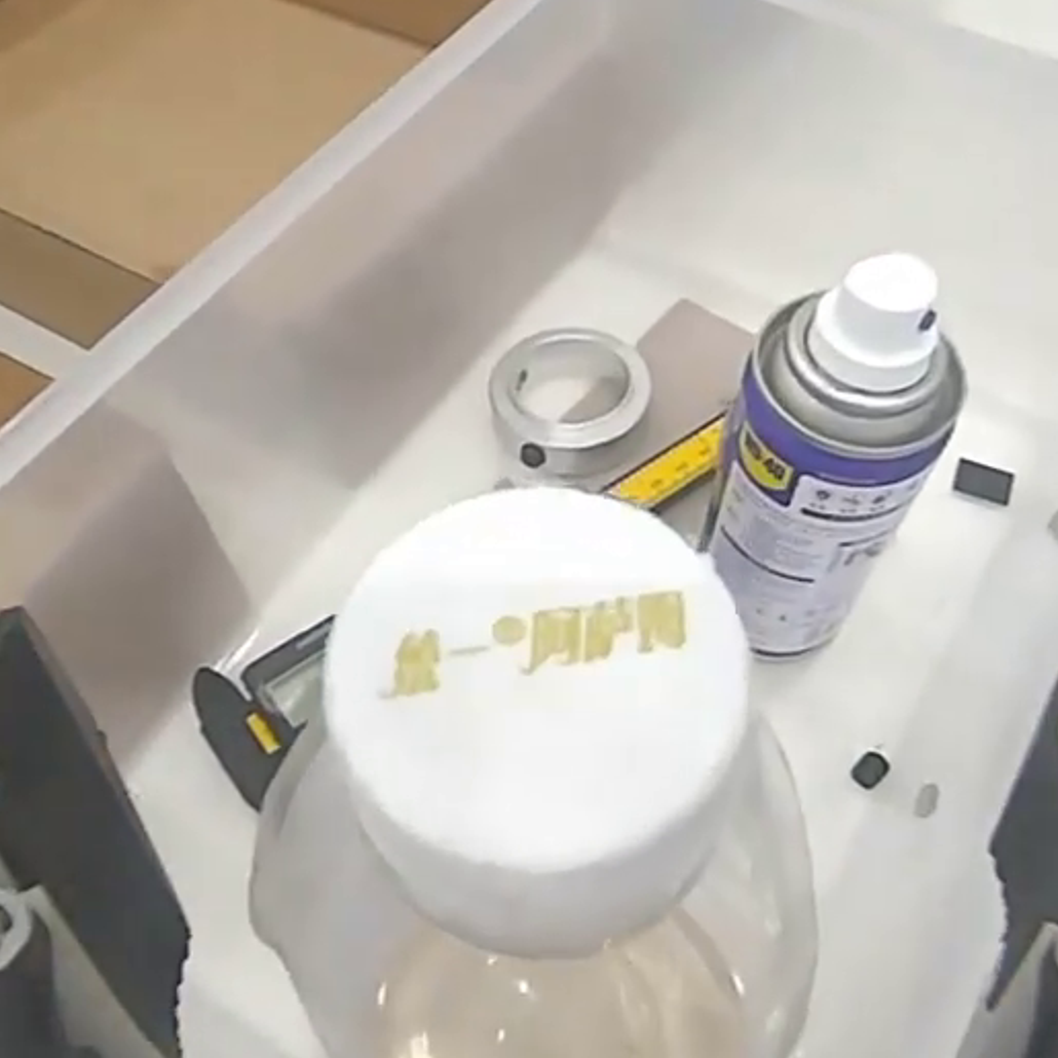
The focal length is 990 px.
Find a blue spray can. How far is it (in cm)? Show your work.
Position in the image: (826, 489)
Edge pixels: (738, 399), (914, 501)
Apparent size = √((914 - 738)² + (501 - 399)²) = 203 px
True size ≈ 4.2 cm
Depth = focal length × true size / apparent size = 990 × 4.2 / 203 = 20.5 cm
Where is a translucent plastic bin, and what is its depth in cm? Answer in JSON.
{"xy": [902, 44], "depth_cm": 25.3}
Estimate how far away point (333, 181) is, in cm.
22.6
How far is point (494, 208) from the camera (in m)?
0.288
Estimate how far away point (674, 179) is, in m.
0.326
